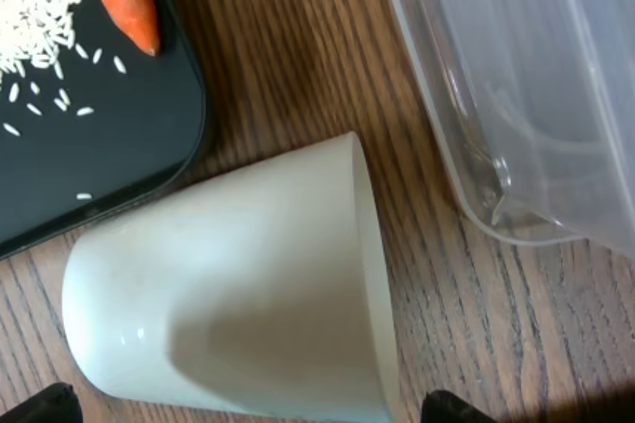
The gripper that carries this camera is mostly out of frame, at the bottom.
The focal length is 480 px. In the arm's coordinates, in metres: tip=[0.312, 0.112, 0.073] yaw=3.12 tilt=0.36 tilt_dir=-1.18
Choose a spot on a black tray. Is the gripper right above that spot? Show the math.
Black tray: pixel (117, 153)
Going straight down, the gripper lands at: (255, 385)
Gap right in the image: about -0.060 m
Gap up in the image: about 0.055 m
Image right, in the arm's axes = (cos(yaw), sin(yaw)) = (cos(3.12), sin(3.12)) = (-1.000, 0.022)
Image up, in the arm's axes = (-sin(yaw), cos(yaw)) = (-0.022, -1.000)
Move = gap right * image right + gap up * image up = -0.060 * (-1.000, 0.022) + 0.055 * (-0.022, -1.000) = (0.059, -0.056) m
New position = tip + move = (0.312, 0.112) + (0.059, -0.056) = (0.371, 0.056) m
Length of the move = sqrt(0.059^2 + (-0.056)^2) = 0.081 m
Lined up (within 0.02 m)? 0.081 >= 0.02, so no
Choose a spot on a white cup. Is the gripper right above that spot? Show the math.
White cup: pixel (228, 300)
Going straight down, the gripper lands at: (255, 385)
Gap right in the image: about -0.006 m
Gap up in the image: about 0.019 m
Image right, in the arm's axes = (cos(yaw), sin(yaw)) = (cos(3.12), sin(3.12)) = (-1.000, 0.022)
Image up, in the arm's axes = (-sin(yaw), cos(yaw)) = (-0.022, -1.000)
Move = gap right * image right + gap up * image up = -0.006 * (-1.000, 0.022) + 0.019 * (-0.022, -1.000) = (0.006, -0.019) m
New position = tip + move = (0.312, 0.112) + (0.006, -0.019) = (0.318, 0.093) m
Length of the move = sqrt(0.006^2 + (-0.019)^2) = 0.01992 m
Lined up (within 0.02 m)? 0.01992 < 0.02, so yes
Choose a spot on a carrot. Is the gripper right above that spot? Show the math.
Carrot: pixel (120, 3)
Going straight down, the gripper lands at: (255, 385)
Gap right in the image: about -0.051 m
Gap up in the image: about 0.101 m
Image right, in the arm's axes = (cos(yaw), sin(yaw)) = (cos(3.12), sin(3.12)) = (-1.000, 0.022)
Image up, in the arm's axes = (-sin(yaw), cos(yaw)) = (-0.022, -1.000)
Move = gap right * image right + gap up * image up = -0.051 * (-1.000, 0.022) + 0.101 * (-0.022, -1.000) = (0.049, -0.102) m
New position = tip + move = (0.312, 0.112) + (0.049, -0.102) = (0.361, 0.010) m
Length of the move = sqrt(0.049^2 + (-0.102)^2) = 0.113 m
Lined up (within 0.02 m)? 0.113 >= 0.02, so no
